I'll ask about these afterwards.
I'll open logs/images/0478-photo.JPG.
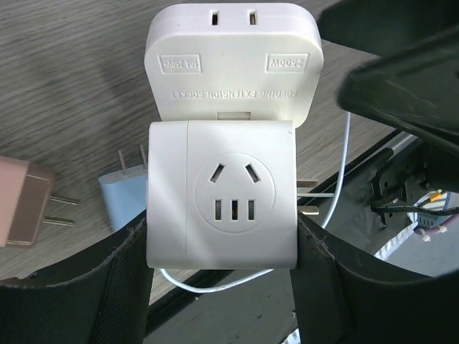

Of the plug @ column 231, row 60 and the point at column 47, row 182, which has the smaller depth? plug @ column 231, row 60
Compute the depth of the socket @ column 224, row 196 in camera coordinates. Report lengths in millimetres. 119
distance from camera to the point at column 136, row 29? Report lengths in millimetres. 188
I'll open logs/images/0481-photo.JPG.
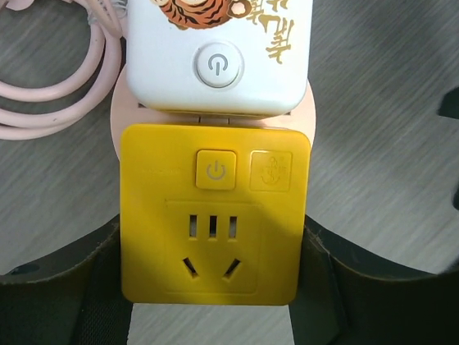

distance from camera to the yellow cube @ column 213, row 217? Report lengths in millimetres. 102
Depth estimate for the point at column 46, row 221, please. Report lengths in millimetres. 184
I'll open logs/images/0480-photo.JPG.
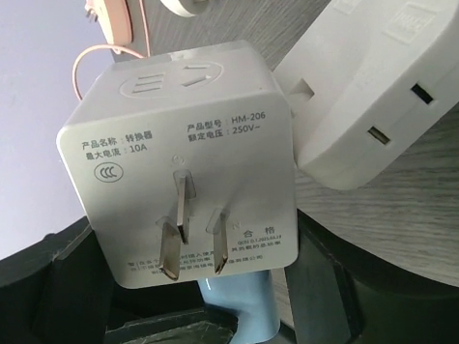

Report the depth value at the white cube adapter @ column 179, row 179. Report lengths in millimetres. 98
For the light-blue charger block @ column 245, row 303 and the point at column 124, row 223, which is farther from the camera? light-blue charger block @ column 245, row 303
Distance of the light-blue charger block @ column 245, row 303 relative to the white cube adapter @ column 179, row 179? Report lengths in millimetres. 60
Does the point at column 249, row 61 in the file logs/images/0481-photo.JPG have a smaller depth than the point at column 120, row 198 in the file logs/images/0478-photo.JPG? yep
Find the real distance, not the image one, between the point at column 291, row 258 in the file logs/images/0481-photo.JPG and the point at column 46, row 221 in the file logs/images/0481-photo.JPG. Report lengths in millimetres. 149
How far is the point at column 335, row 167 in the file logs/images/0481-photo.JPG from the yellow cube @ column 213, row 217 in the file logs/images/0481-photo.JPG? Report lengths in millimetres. 144
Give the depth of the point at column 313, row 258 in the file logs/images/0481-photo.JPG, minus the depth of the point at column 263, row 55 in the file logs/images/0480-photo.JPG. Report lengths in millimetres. -122
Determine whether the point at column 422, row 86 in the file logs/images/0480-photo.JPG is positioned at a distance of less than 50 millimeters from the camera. nope
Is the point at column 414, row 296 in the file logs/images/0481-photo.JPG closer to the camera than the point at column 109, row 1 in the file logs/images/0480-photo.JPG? yep
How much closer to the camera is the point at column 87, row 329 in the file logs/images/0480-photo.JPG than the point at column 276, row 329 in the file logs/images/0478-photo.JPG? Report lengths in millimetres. 191
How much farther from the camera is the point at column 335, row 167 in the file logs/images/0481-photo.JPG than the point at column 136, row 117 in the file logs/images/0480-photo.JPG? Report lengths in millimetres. 130
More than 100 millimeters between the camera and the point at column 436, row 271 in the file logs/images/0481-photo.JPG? yep
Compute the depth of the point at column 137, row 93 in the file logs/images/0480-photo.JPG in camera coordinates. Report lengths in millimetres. 104
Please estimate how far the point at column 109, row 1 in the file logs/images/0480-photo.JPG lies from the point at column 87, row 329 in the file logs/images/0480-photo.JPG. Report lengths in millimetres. 474
